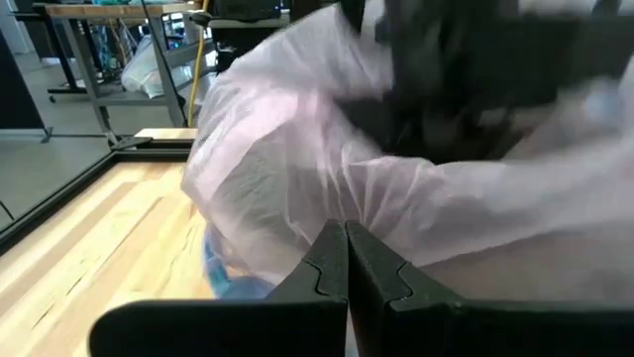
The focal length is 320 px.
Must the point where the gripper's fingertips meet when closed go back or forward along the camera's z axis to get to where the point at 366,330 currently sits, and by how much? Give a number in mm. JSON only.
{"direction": "back", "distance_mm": 33}

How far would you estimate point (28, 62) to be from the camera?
3756 millimetres

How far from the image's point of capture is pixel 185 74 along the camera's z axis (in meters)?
2.685

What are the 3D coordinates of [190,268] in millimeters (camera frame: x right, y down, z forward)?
(-159, 107, 395)

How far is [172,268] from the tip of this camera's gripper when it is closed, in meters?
0.355

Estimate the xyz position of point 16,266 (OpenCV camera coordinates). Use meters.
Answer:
(-0.381, 0.106, 0.400)

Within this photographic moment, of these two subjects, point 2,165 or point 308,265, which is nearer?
point 308,265

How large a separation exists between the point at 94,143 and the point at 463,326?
130.99 inches

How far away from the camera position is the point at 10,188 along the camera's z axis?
207.9 cm

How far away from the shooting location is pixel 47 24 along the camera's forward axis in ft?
11.157

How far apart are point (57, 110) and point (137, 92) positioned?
1.633 metres

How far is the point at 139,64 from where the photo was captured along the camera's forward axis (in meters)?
2.430

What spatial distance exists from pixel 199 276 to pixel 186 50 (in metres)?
2.609

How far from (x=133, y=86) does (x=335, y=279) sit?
290.2cm

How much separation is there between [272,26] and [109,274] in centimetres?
72.5

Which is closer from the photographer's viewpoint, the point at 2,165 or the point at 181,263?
the point at 181,263

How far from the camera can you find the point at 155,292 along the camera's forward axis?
1.193 feet

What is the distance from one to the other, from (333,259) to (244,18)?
971mm

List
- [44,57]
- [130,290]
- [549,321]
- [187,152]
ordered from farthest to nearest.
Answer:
[44,57] > [187,152] > [130,290] > [549,321]

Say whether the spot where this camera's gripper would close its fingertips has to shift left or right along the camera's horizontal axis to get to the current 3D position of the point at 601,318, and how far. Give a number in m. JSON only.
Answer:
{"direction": "right", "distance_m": 0.021}

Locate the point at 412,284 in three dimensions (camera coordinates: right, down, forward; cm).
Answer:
(1.8, 2.0, 6.4)

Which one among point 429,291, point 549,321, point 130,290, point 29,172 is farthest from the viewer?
point 29,172

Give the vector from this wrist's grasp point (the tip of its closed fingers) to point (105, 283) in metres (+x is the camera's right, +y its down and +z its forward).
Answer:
(-0.264, 0.101, 0.266)

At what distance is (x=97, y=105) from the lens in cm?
247.7

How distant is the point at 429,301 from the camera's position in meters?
0.057

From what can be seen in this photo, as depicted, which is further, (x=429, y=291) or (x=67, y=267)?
(x=67, y=267)

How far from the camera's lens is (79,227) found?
46.6 cm
